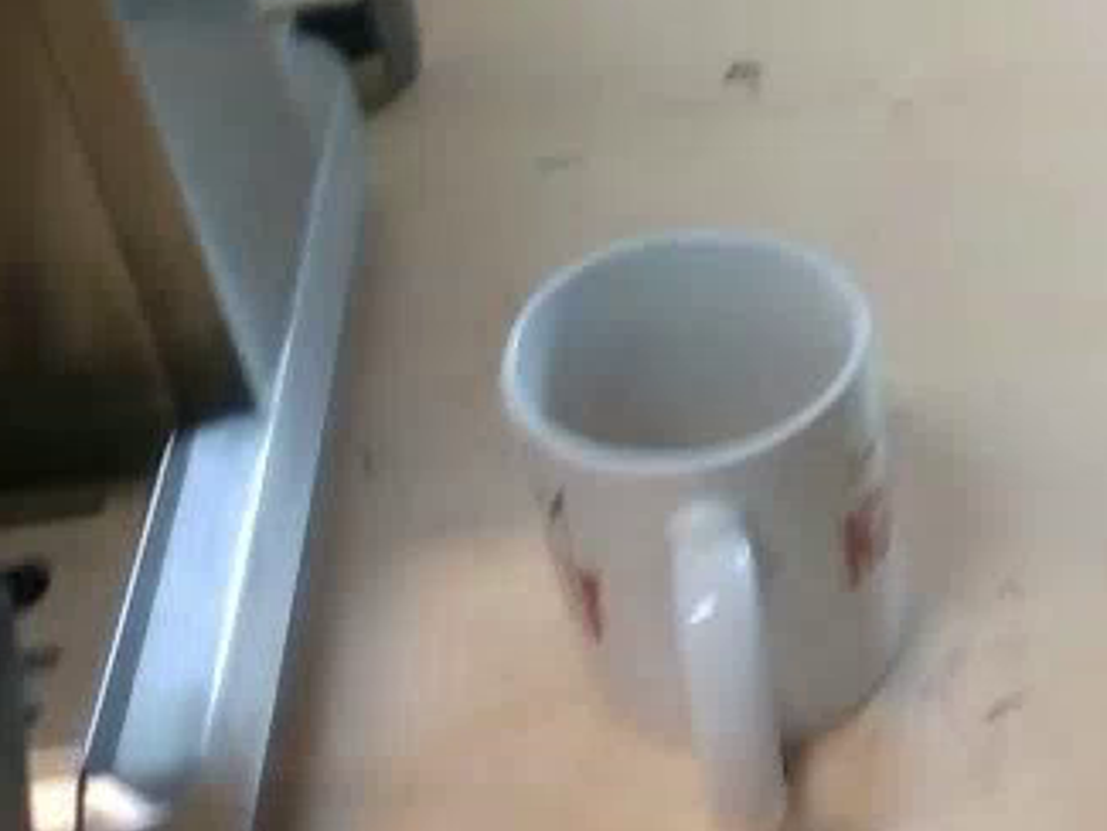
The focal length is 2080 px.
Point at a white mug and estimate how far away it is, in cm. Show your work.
Location: (713, 492)
Edges: (556, 562), (889, 512)
Apparent size = sqrt((889 - 556)^2 + (562 - 512)^2) = 337 px
Real size: about 7.5 cm
Distance = focal length * real size / apparent size = 2080 * 7.5 / 337 = 46.3 cm
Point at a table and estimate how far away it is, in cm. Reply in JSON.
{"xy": [979, 117], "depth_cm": 66.7}
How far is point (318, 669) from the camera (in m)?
0.522
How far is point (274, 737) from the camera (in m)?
0.506
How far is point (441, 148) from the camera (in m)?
0.703
